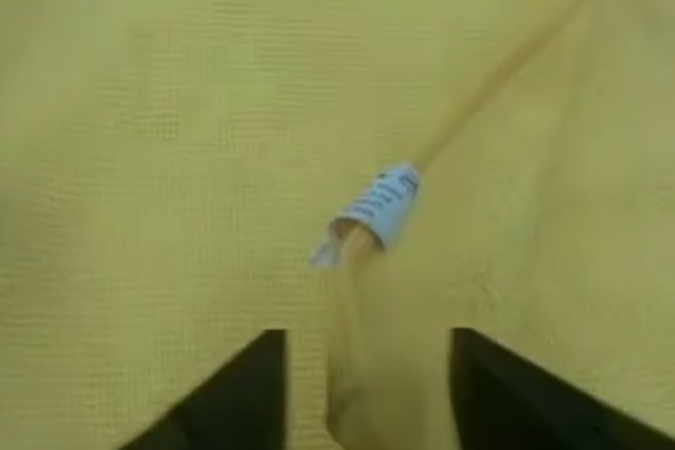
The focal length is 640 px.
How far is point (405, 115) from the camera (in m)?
0.15
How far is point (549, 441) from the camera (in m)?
0.07
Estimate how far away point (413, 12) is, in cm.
16.5
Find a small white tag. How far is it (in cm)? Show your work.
Position in the image: (379, 208)
Edge pixels: (351, 203), (391, 243)
Span in the image = √((391 - 351)² + (243 - 203)²) = 57 px
Real span ≈ 1.3 cm
Distance from the camera = focal length × real span / span in the image = 640 × 1.3 / 57 = 14.6 cm
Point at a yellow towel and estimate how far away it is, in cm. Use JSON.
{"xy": [178, 54], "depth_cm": 15.5}
